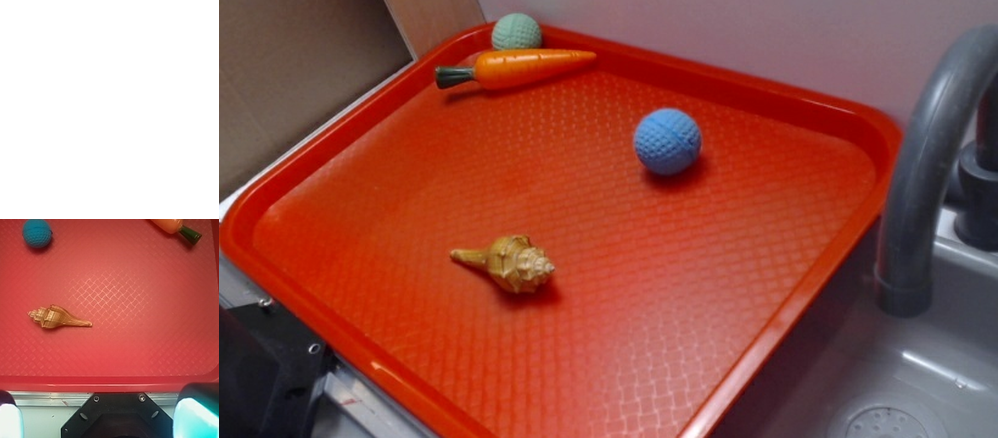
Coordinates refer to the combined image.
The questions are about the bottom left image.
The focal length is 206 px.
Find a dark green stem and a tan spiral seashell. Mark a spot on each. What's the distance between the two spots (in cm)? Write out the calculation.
Dark green stem: at (190, 235), depth ≈ 27.7 cm
Tan spiral seashell: at (56, 318), depth ≈ 27.4 cm
Gap in the image plane ≈ 21.7 cm
Depth gap = 27.7 − 27.4 = 0.3 cm
Straight-line distance = √(gap in the image plane² + depth gap²) = √(21.7² + 0.3²) = 21.7 cm
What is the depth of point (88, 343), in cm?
28.8
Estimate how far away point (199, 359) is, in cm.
28.0
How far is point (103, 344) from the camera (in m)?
0.287
